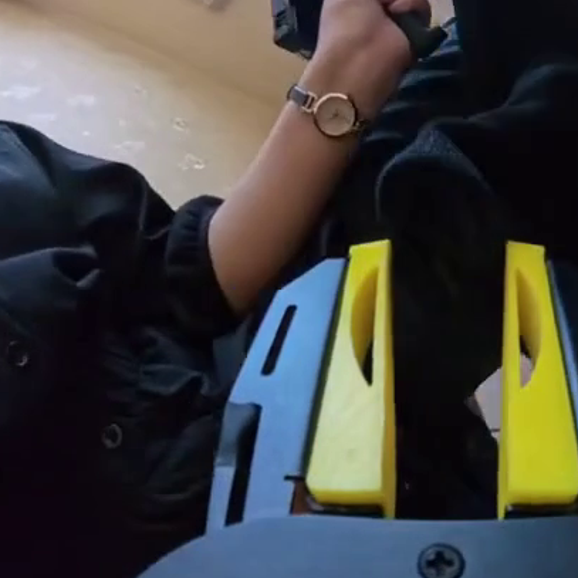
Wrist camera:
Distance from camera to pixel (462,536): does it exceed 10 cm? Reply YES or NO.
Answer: NO
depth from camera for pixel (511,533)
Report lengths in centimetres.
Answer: 4.4 cm
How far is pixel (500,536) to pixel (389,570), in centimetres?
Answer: 1.6 cm
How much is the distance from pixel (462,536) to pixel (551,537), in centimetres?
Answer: 1.3 cm
